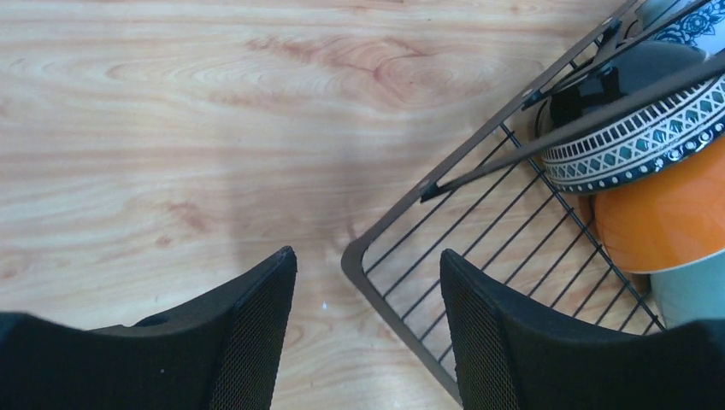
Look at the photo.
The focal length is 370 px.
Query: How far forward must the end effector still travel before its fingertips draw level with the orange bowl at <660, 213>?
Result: about 2.2 inches
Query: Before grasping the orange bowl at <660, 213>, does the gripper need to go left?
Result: no
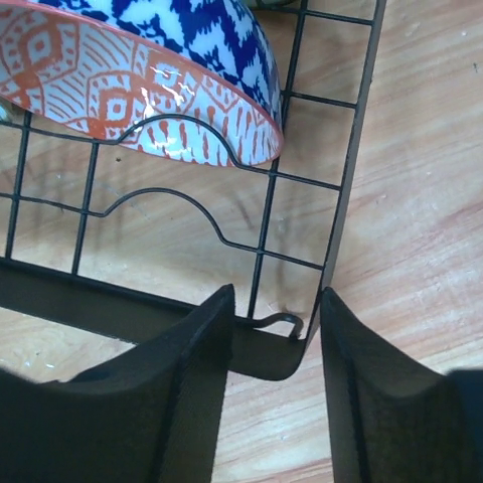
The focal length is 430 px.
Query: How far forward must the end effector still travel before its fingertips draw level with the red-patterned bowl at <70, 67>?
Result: about 3.6 inches
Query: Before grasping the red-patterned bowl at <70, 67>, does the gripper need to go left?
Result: yes
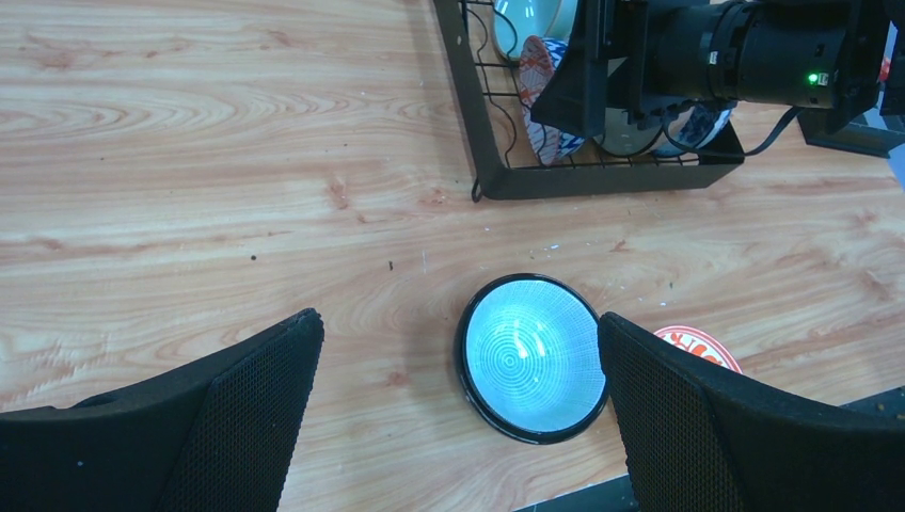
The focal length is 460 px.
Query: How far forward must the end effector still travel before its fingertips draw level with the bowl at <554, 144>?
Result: about 11.3 inches
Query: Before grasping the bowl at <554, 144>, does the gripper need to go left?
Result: no
